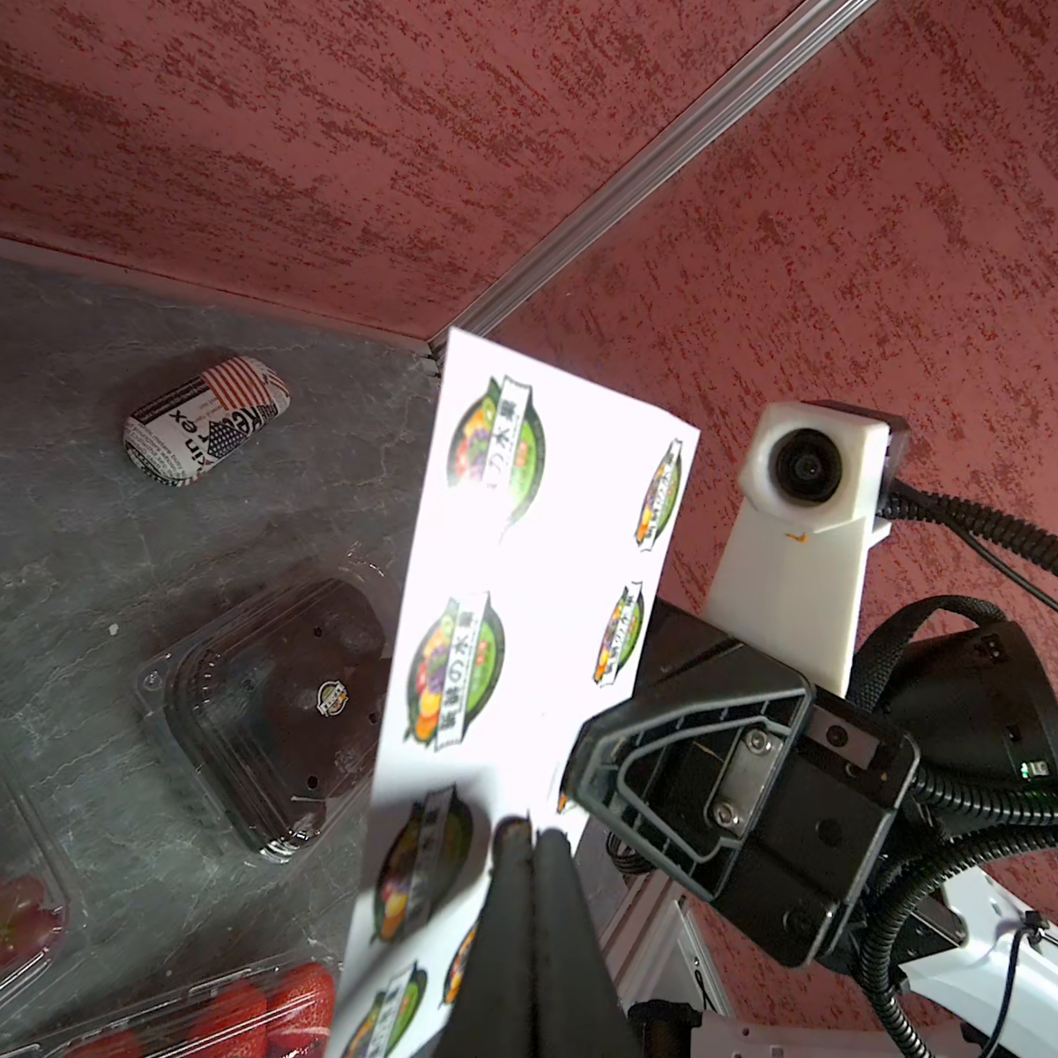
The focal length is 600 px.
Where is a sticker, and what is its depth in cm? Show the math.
Position in the image: (454, 670)
Opposite edges: (426, 743), (485, 593)
Span in pixels = √((485 − 426)² + (743 − 593)²) = 161 px
Actual span ≈ 2.3 cm
Distance from the camera = focal length × actual span ÷ span in pixels = 600 × 2.3 ÷ 161 = 8.6 cm
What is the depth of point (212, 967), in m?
0.372
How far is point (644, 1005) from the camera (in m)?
0.502
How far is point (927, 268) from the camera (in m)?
0.604
